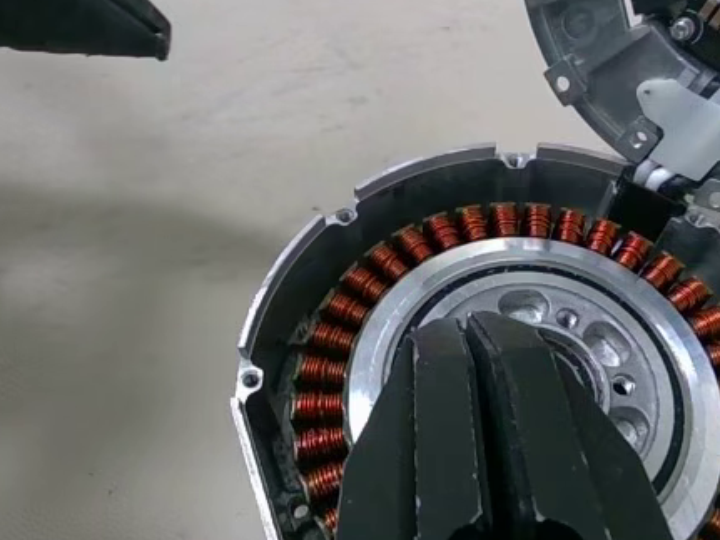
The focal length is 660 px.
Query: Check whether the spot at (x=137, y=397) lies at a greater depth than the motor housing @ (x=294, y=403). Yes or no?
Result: Yes.
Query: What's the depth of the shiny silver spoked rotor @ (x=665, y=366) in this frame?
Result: 103 millimetres.
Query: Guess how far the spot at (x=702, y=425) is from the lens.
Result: 102 millimetres.
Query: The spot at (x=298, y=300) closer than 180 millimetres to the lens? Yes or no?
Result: Yes.
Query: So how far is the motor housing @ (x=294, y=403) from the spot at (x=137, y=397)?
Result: 52 millimetres.
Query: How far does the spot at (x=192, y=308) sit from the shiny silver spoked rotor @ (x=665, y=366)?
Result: 102 millimetres.
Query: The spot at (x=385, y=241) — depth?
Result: 121 millimetres.
